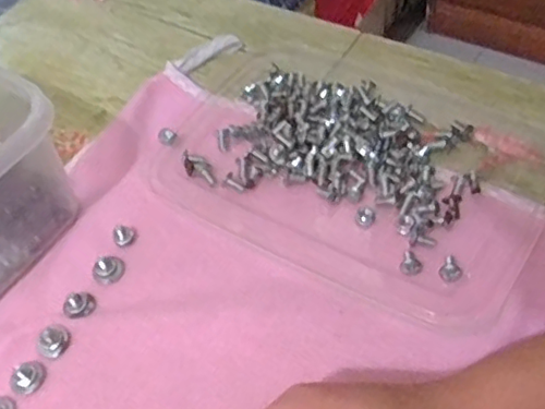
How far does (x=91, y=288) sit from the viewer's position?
1.219 feet

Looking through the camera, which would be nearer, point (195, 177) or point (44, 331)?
point (44, 331)

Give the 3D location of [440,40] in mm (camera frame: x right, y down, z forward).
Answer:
(479, -464, 1838)

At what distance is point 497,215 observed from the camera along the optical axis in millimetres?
371

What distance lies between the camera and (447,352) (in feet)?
1.058

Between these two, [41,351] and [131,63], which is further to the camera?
[131,63]

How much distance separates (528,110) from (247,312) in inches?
9.01

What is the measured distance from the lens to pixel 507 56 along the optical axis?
183.0 centimetres

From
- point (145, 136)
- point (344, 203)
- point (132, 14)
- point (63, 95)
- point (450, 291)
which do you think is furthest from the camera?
point (132, 14)

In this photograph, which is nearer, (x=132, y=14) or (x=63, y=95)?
(x=63, y=95)

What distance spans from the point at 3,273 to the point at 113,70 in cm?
19.1

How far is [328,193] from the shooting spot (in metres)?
0.385

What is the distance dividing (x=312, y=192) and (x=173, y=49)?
0.633ft

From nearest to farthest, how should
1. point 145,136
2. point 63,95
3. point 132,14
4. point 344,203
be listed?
point 344,203
point 145,136
point 63,95
point 132,14

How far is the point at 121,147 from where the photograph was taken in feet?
1.420

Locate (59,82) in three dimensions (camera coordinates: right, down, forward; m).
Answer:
(-0.163, -0.093, 0.498)

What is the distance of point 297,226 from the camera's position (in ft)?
1.237

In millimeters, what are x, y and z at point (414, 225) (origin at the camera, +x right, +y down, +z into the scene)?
(81, 12, 364)

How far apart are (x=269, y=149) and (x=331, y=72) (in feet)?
0.295

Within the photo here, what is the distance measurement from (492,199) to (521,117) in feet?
0.246

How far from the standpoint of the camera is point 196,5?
1.778 ft

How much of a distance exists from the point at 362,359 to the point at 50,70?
0.341m

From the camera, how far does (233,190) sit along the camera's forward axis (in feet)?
1.305
